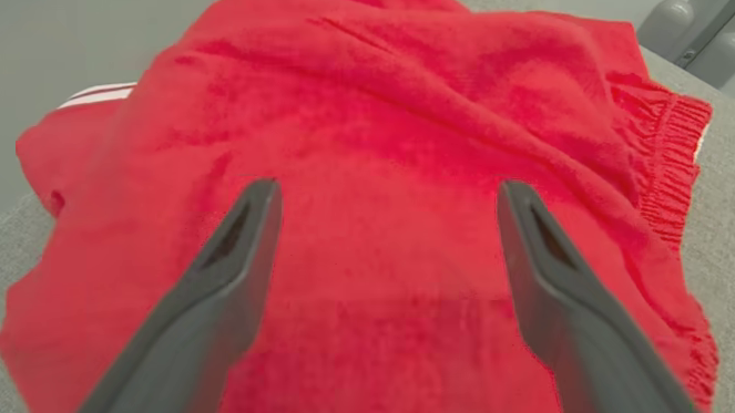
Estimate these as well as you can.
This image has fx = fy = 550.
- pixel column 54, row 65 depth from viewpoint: 78.3 centimeters
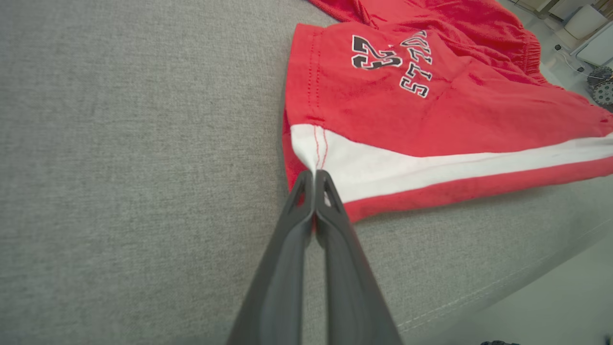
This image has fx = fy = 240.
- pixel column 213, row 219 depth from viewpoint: 11.1 centimeters
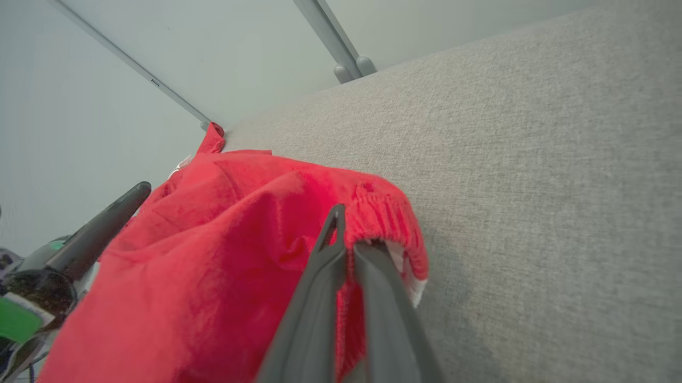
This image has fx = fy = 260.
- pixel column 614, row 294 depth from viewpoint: 8.6 centimeters
